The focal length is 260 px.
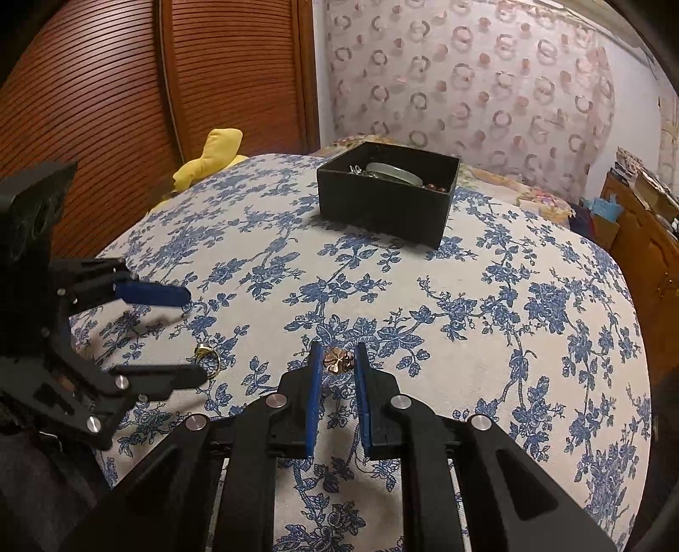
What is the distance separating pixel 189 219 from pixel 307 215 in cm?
16.5

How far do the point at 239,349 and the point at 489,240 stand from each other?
0.255 metres

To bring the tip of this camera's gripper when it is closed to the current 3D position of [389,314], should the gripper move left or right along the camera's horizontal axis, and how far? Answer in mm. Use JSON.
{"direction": "right", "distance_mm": 35}

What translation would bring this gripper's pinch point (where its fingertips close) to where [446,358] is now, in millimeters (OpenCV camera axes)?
(68, 10, 25)

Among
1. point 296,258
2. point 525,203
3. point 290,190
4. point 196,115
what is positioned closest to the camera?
point 296,258

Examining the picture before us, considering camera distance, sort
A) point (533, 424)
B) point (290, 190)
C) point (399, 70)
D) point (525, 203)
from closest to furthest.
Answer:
point (533, 424), point (290, 190), point (525, 203), point (399, 70)

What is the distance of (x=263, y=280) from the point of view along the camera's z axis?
0.211m

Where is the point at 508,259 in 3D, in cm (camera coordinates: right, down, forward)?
(16.8, -2.7, 21.9)

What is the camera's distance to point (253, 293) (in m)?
0.201

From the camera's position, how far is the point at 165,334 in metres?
0.173

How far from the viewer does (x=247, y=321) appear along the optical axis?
18.2cm

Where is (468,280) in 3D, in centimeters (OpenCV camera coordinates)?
(11.0, -0.5, 20.2)

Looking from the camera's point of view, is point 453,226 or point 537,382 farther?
point 453,226

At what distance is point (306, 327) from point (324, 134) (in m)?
2.354

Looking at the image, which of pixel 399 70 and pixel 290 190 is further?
pixel 399 70

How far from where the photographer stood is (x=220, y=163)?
0.604 meters

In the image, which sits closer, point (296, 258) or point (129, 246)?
point (296, 258)

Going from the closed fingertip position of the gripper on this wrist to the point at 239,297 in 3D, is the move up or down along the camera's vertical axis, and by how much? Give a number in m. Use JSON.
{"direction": "up", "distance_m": 0.028}

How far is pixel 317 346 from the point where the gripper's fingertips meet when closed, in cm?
1.9

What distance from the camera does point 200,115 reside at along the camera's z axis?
0.693m

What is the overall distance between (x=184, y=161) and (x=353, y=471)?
98.9 cm

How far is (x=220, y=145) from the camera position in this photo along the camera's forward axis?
573 millimetres

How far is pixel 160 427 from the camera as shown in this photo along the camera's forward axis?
12.1cm

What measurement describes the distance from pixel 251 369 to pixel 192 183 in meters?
0.627

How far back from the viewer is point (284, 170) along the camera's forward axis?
15.47 inches

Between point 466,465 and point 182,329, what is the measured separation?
0.201 metres

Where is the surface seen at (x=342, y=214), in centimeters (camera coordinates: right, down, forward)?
(0.4, -7.3, 25.7)
